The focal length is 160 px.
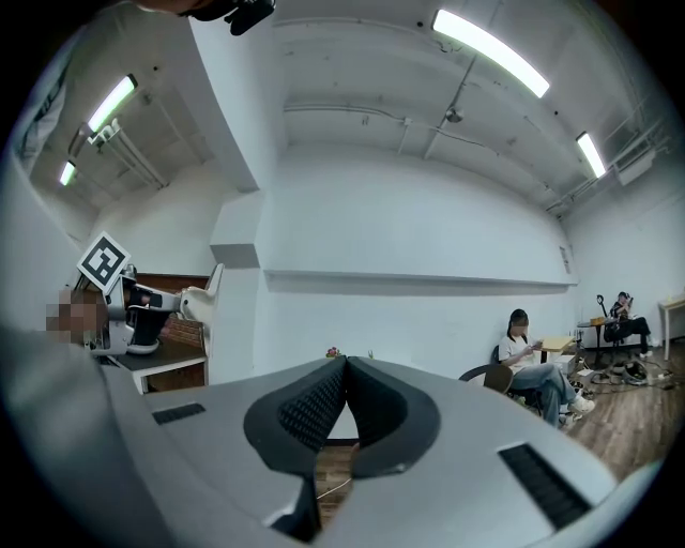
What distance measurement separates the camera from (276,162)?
1499 millimetres

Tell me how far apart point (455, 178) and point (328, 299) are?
2223mm

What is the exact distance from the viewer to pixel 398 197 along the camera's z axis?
5.001 ft

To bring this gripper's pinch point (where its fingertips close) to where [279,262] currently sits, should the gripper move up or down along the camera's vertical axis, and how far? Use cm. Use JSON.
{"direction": "up", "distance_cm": 17.2}

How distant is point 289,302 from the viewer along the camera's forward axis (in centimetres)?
137.2

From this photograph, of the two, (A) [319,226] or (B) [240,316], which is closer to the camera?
(B) [240,316]

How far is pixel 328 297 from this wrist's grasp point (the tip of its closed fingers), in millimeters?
1303

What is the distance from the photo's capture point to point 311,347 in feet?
4.219

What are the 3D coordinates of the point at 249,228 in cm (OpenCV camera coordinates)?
(-75.0, -38.6, 115.1)

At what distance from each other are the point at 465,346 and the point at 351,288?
4.243ft

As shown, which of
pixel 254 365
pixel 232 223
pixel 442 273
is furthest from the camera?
pixel 442 273

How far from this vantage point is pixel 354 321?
1.353 meters

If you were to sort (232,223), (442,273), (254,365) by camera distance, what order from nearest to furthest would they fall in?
1. (254,365)
2. (232,223)
3. (442,273)

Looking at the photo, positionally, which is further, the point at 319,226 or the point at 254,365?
the point at 319,226

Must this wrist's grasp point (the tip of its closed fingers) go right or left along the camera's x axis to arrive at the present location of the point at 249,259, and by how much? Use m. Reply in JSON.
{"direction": "left", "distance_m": 0.757}

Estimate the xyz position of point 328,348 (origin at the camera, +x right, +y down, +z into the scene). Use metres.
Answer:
(-0.138, 0.597, 1.289)

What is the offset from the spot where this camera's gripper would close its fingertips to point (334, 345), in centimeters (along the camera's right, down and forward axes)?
(-7.7, 51.8, 119.0)

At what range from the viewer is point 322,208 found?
1438 mm

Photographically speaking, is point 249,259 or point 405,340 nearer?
point 249,259

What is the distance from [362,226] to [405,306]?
0.821 meters

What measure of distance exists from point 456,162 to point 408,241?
168.4 cm

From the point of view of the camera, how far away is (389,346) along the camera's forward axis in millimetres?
1311

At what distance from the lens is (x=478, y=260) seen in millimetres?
1396

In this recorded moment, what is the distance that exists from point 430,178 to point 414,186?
13.03 inches

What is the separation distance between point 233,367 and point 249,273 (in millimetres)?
776

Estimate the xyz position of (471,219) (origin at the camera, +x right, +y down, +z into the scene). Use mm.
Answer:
(1461, -659, 1529)

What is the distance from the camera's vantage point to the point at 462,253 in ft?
4.608
